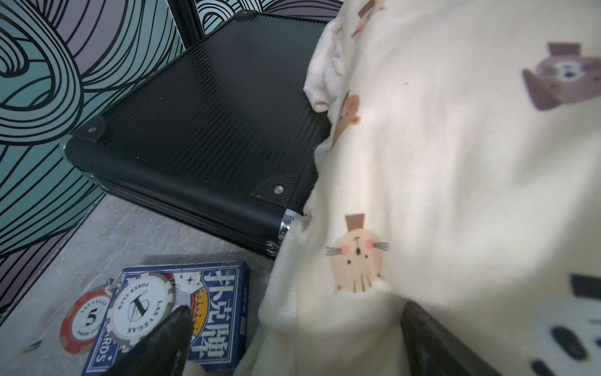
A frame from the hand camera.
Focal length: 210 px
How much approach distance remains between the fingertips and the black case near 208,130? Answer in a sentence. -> Moving straight along its axis, the tool tip reaches the level of the black case after 11.2 centimeters.
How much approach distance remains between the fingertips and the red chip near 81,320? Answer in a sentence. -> Moving straight along its axis, the tool tip reaches the level of the red chip near 81,320 after 3.4 centimeters.
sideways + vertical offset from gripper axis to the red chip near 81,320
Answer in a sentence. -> The in-plane displacement from the gripper axis to the red chip near 81,320 amounts to 15.7 centimeters left and 6.0 centimeters down.
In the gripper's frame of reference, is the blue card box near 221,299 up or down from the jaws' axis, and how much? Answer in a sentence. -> The up/down move of the end effector in its own frame that lines it up with the blue card box near 221,299 is 3.8 centimeters down.
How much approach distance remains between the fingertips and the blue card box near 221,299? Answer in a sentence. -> Moving straight along its axis, the tool tip reaches the level of the blue card box after 3.3 centimeters.
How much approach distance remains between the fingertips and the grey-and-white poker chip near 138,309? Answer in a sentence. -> Moving straight along its axis, the tool tip reaches the level of the grey-and-white poker chip near 138,309 after 2.8 centimeters.
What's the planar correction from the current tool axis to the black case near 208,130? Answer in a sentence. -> The sideways and vertical offset from the gripper's axis to the black case near 208,130 is 7.3 centimeters left and 5.1 centimeters up.
